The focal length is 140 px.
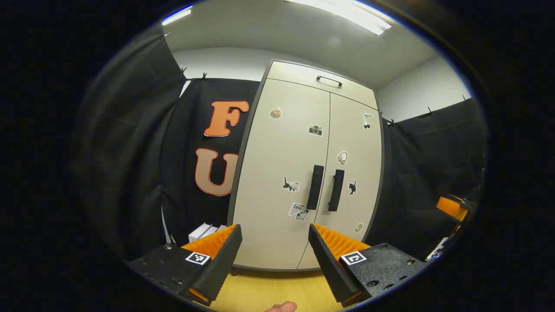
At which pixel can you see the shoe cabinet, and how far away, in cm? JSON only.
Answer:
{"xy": [277, 182], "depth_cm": 40.6}

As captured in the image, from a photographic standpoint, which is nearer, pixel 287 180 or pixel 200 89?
pixel 287 180

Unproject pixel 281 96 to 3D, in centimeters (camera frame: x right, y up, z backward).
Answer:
(1.7, 24.8, -45.2)

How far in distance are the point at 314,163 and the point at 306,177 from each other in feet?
0.183

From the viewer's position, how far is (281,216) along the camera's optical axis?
39.7 centimetres

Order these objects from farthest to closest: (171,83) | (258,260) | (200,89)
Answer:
(200,89), (171,83), (258,260)

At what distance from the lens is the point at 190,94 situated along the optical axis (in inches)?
31.62

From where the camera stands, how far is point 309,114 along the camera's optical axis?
0.452m

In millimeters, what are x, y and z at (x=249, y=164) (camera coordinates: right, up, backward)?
(-80, -22, -400)

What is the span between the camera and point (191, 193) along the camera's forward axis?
792 millimetres

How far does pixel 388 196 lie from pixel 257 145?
40.05 inches

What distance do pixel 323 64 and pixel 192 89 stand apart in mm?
2107

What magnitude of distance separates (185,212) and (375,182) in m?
1.139

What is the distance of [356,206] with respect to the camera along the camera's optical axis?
0.399 meters

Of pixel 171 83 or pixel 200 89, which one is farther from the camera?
pixel 200 89

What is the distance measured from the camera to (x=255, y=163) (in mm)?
403

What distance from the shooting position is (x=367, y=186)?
16.12 inches

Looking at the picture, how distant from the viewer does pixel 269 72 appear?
1.565 ft
